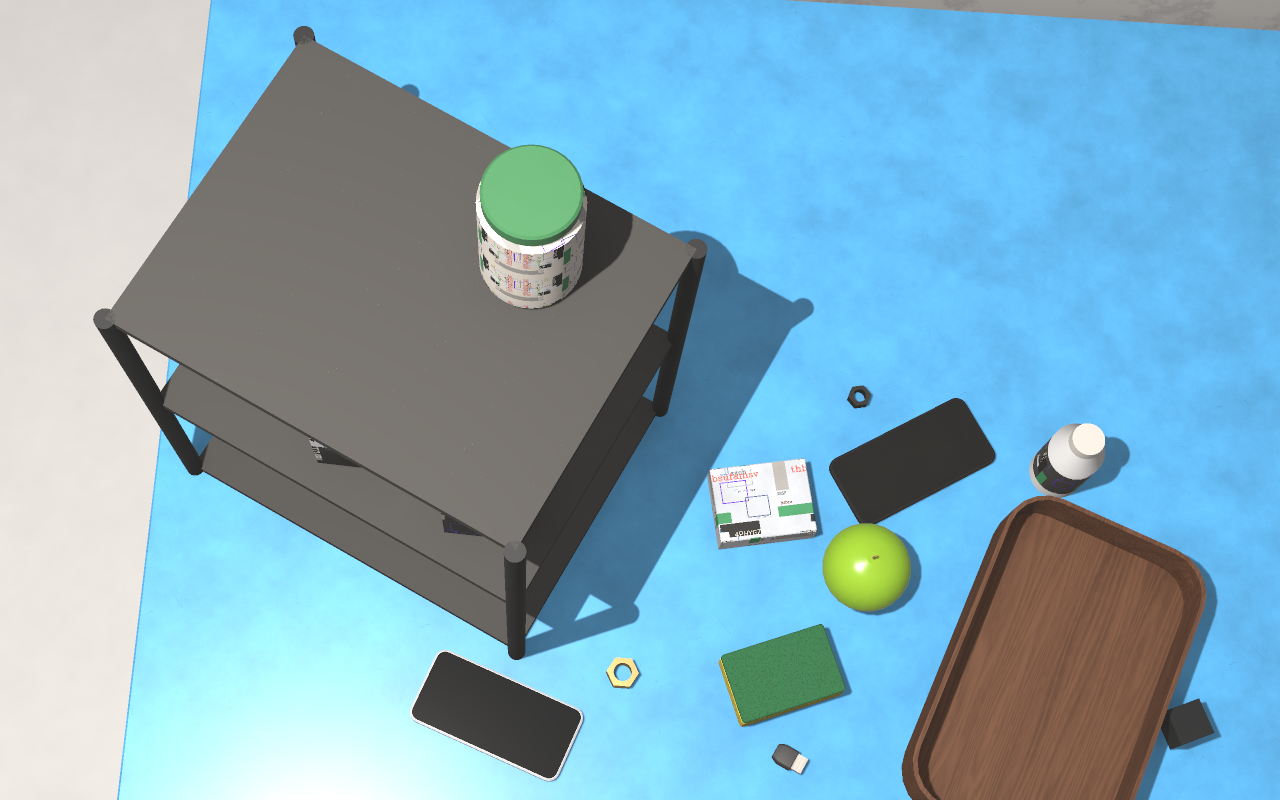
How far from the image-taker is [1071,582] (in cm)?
179.9

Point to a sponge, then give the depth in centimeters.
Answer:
(781, 675), 172.9 centimeters

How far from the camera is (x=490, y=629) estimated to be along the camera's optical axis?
1.746 m

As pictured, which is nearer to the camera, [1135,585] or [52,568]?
[1135,585]

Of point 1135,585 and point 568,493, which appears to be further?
point 1135,585

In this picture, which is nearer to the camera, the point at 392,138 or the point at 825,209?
the point at 392,138

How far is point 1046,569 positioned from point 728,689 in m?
0.326

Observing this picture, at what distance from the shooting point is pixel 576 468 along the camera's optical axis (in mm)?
1590

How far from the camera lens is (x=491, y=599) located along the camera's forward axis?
1755 mm

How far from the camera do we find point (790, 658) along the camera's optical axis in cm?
173.4

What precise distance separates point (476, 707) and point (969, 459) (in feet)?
1.714

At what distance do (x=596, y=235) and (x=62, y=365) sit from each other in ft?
4.223

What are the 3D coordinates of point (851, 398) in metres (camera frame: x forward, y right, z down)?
(1.833, 0.203, -0.001)

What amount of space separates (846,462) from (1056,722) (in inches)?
12.13

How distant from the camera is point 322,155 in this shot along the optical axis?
1.445m

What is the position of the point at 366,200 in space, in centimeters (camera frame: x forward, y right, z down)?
(143.6, -20.6, -15.0)

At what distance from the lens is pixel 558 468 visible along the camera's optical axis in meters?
1.382

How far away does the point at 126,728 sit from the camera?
5.612 ft
